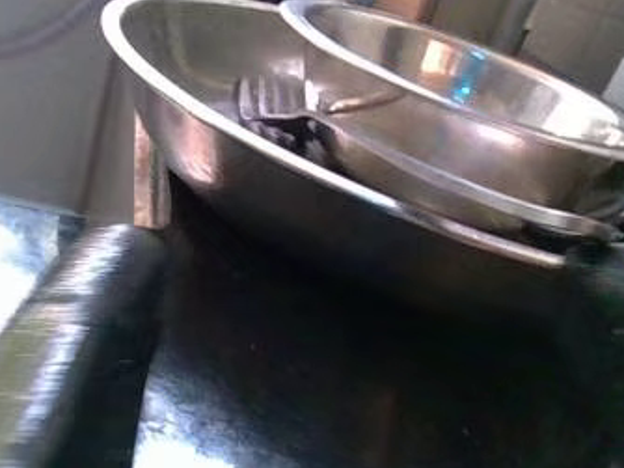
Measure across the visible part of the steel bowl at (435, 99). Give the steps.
Real span ~ 8.9 cm
Opposite edges: (304, 50), (613, 166)
Span in pixels = sqrt((613 - 304)**2 + (166 - 50)**2) = 330 px
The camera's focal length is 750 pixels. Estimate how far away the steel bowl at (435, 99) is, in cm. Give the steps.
Depth = focal length * real span / span in pixels = 750 * 8.9 / 330 = 20.2 cm
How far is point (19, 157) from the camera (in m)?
0.59
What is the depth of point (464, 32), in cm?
40.3
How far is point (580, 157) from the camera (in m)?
0.19
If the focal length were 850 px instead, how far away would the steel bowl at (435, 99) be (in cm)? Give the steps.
Depth = focal length * real span / span in pixels = 850 * 8.9 / 330 = 22.9 cm
